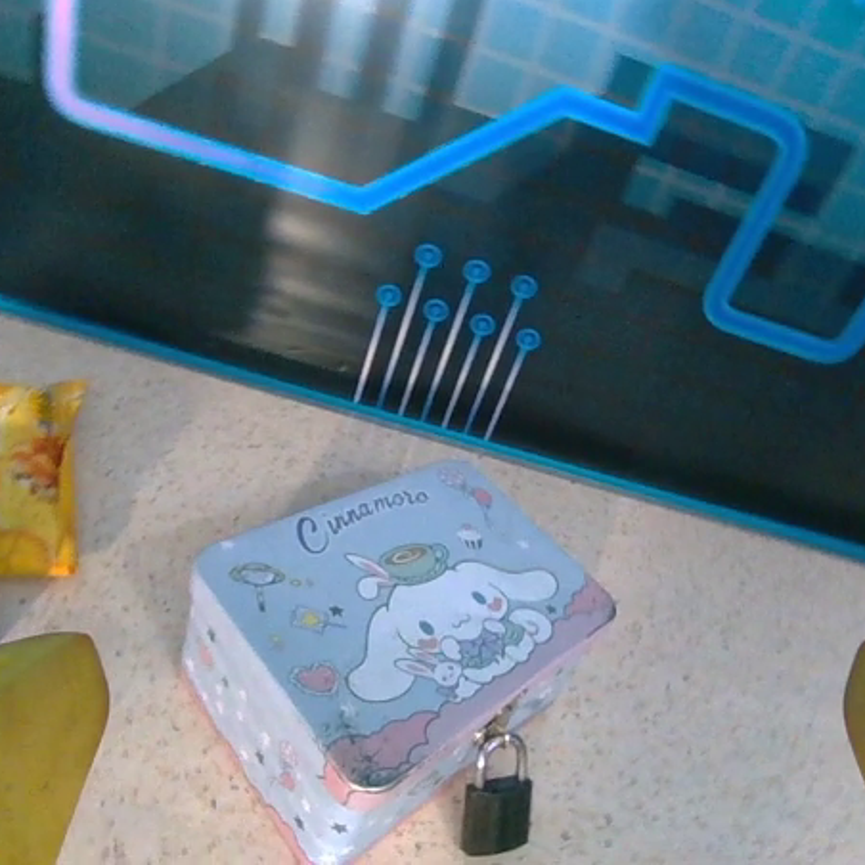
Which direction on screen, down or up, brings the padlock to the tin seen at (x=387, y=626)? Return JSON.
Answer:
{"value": "up"}
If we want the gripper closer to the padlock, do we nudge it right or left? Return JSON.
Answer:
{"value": "right"}
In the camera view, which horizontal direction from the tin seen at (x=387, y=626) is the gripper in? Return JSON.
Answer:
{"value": "right"}
